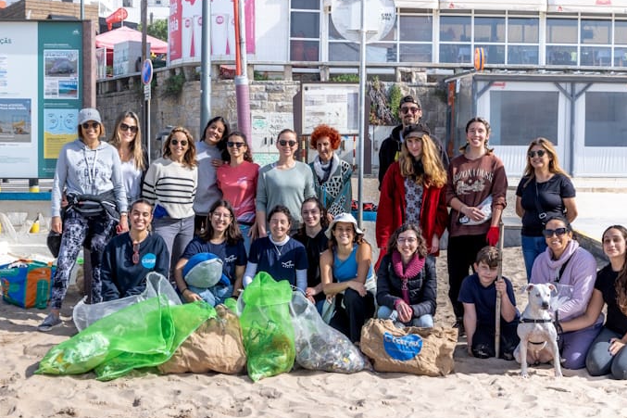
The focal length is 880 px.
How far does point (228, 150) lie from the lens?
22.8 ft

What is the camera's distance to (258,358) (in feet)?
18.1

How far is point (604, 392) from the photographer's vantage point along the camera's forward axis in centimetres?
517

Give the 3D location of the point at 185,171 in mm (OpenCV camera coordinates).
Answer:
(-982, -292, 6760)

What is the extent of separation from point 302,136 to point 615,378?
665cm

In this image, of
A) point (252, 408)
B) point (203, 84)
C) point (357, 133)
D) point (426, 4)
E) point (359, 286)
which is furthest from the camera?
point (426, 4)

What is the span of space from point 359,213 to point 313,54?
20.0 m

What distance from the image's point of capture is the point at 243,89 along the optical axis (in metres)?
10.1

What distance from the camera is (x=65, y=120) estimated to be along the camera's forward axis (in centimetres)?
873

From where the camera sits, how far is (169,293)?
5923 millimetres

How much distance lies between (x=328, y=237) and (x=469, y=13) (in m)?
21.8

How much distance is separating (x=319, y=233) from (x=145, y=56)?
953 inches

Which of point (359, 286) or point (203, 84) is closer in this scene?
point (359, 286)

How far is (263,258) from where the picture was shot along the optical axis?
6.36 meters

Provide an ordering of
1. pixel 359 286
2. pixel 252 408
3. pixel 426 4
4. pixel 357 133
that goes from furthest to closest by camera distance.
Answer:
pixel 426 4 → pixel 357 133 → pixel 359 286 → pixel 252 408

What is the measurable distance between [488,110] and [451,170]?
55.3ft

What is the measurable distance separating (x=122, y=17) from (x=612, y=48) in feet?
90.6

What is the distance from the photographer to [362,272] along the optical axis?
6.38 m

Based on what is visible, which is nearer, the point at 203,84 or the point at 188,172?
the point at 188,172

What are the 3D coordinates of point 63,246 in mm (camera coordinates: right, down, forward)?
(-1868, 277, 6576)

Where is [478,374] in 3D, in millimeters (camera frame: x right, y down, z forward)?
(1048, 1054, 5549)

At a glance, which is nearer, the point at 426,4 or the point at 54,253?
the point at 54,253

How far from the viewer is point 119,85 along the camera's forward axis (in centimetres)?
3051
